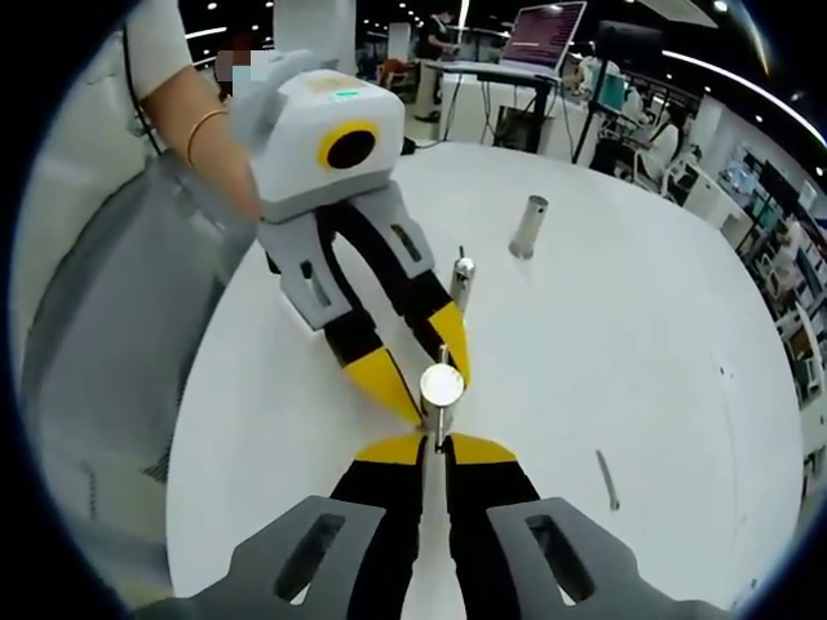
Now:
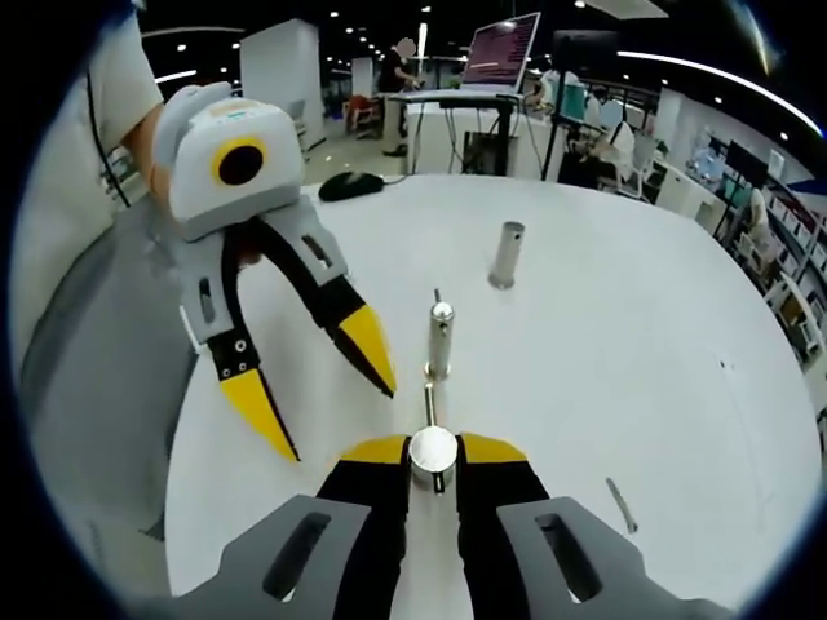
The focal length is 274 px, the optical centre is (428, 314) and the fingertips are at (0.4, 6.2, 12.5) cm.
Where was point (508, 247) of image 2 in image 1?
[531, 219]
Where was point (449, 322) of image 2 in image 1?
[469, 276]
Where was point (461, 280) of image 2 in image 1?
[485, 244]
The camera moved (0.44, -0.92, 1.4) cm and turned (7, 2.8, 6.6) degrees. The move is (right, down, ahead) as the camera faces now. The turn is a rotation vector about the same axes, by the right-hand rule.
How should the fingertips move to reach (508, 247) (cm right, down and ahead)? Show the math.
Match in image 1: (531, 219)
Lens distortion: small
With the camera's turn undone = (531, 219) rotated by (-7, -2.8, -6.6) degrees = (504, 247)
Shift in x = 504 - 508 = -4 px, too small to triangulate
Estimated depth: about 22.5 cm
Right of the camera: about 6.9 cm
Down from the camera: about -5.8 cm
Offset = (right, down, depth) - fingertips = (6.9, -5.8, 22.5) - (0.4, 6.2, 12.5) = (6.5, -12.0, 10.0) cm
Between the fingers? no
